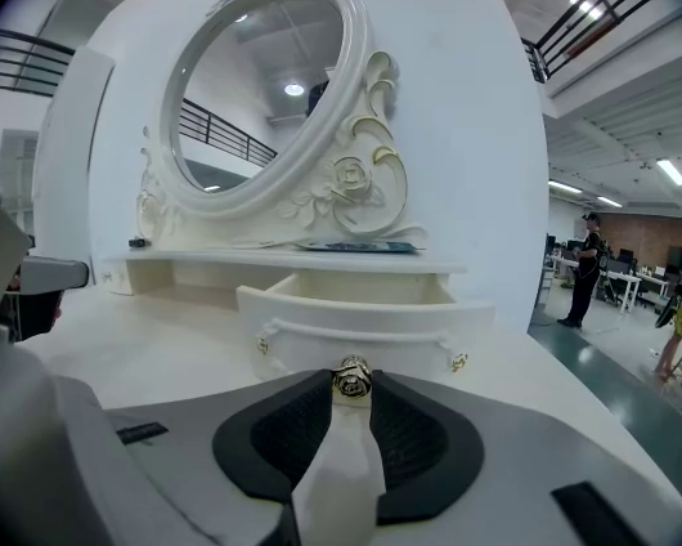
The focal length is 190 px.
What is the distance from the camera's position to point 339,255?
0.607 ft

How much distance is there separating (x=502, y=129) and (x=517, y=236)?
0.673 feet

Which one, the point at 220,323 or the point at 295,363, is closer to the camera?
the point at 295,363

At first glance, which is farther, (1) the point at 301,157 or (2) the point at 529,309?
(2) the point at 529,309

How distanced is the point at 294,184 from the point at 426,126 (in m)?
0.241

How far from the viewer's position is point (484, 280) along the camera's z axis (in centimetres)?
30.7

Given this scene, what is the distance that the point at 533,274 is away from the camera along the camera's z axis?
0.965ft

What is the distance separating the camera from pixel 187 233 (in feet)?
1.183

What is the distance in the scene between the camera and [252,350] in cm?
12.7

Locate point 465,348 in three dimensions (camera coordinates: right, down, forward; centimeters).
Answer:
(7.9, 4.9, 10.6)

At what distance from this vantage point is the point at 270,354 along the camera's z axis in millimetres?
122

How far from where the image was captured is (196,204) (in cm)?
32.3

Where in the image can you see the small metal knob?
(353, 381)

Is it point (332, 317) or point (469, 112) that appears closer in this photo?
point (332, 317)

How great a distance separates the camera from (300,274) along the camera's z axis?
0.199 metres

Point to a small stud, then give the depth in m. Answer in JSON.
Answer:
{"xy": [456, 363], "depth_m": 0.108}

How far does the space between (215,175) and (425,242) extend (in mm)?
438

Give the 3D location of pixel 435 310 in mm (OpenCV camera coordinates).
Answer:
(53, 21, 100)

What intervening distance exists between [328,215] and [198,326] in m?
0.247
